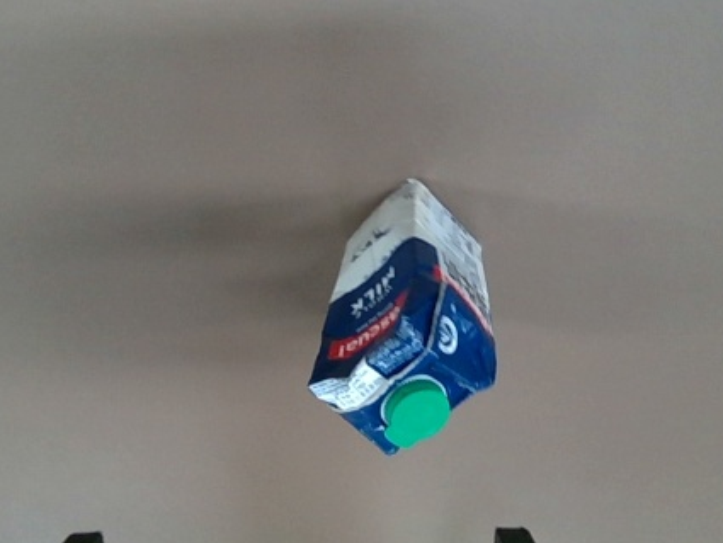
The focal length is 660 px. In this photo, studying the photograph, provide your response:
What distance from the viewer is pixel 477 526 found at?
2.014ft

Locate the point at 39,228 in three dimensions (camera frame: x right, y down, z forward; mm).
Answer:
(-256, -34, 518)

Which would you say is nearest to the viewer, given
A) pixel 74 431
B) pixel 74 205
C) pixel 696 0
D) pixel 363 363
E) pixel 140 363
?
pixel 363 363

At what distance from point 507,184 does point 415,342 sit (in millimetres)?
212

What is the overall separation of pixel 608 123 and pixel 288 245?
9.62 inches

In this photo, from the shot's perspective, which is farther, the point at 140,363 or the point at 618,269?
the point at 140,363

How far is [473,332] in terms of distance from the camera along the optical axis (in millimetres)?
340

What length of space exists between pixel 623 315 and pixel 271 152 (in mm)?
296

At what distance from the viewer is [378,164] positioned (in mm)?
479

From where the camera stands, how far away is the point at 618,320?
514 millimetres

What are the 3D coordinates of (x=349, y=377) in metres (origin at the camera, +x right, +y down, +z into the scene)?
(-0.006, 0.051, 0.314)

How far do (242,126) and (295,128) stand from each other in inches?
1.51

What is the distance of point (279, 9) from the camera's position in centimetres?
44.0

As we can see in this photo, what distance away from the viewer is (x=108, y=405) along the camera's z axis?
58.8cm

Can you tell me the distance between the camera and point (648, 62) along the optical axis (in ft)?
1.431

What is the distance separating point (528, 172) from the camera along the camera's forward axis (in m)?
0.473

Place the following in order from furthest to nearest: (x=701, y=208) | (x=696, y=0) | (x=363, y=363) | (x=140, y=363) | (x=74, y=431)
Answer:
(x=74, y=431) > (x=140, y=363) > (x=701, y=208) > (x=696, y=0) > (x=363, y=363)

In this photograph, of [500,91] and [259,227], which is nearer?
[500,91]

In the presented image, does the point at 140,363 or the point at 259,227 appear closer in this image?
the point at 259,227

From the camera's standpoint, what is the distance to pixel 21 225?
0.518 meters

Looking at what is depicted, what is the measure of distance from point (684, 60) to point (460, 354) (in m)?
0.261

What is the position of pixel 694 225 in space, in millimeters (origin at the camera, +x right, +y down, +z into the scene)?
(239, -33, 478)

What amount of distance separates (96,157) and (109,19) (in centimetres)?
10.0
